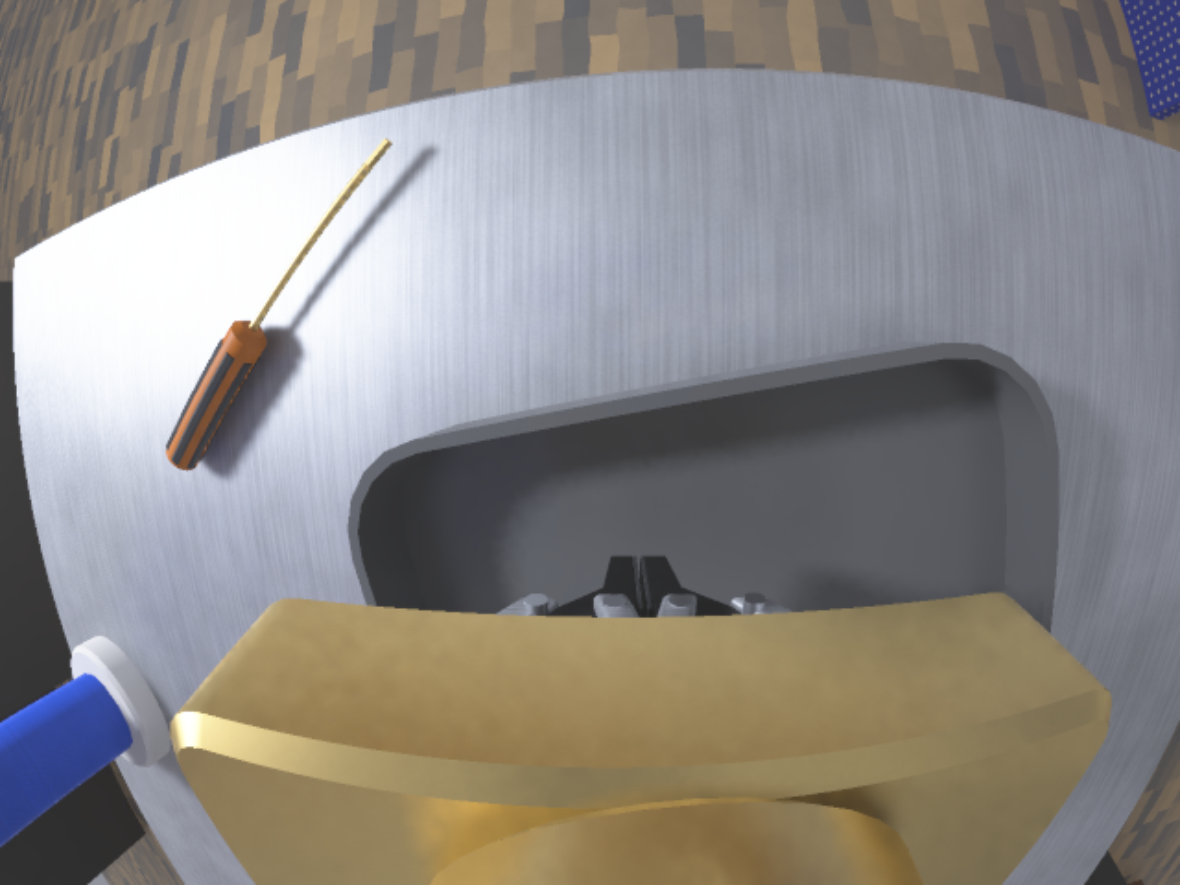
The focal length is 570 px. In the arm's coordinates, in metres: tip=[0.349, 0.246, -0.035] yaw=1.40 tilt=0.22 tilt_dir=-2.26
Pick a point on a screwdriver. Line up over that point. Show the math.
Screwdriver: at (242, 351)
Where the gripper would land: (649, 550)
Error right in the picture ≈ -0.139 m
Error up in the picture ≈ 0.060 m
Picture right, in the arm's axes = (cos(yaw), sin(yaw)) = (cos(1.40), sin(1.40)) = (0.170, 0.985)
Picture up, in the arm's axes = (-sin(yaw), cos(yaw)) = (-0.985, 0.170)
Move = error right × picture right + error up × picture up = -0.139 × (0.170, 0.985) + 0.060 × (-0.985, 0.170) = (-0.083, -0.127) m
Goal = tip + move = (0.349, 0.246) + (-0.083, -0.127) = (0.266, 0.119) m
Length of the move = √((-0.083)² + (-0.127)²) = 0.152 m
Lined up before the move (within 0.02 m)? 0.152 ≥ 0.02, so no
